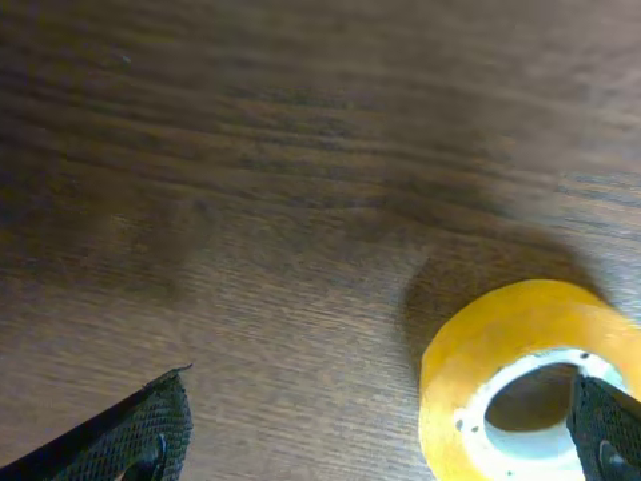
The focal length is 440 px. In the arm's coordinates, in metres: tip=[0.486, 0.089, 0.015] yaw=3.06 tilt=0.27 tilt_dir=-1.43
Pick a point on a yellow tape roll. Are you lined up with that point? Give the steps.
Yellow tape roll: at (545, 381)
Where the gripper would land: (388, 353)
Gap right in the image ≈ 0.042 m
Gap up in the image ≈ -0.007 m
Image right, in the arm's axes = (cos(yaw), sin(yaw)) = (cos(3.06), sin(3.06)) = (-0.997, 0.082)
Image up, in the arm's axes = (-sin(yaw), cos(yaw)) = (-0.082, -0.997)
Move = gap right × image right + gap up × image up = 0.042 × (-0.997, 0.082) + (-0.007) × (-0.082, -0.997) = (-0.041, 0.010) m
Goal = tip + move = (0.486, 0.089) + (-0.041, 0.010) = (0.445, 0.099) m
Length of the move = √((-0.041)² + 0.010²) = 0.042 m
Lined up (within 0.02 m)? 0.042 ≥ 0.02, so no
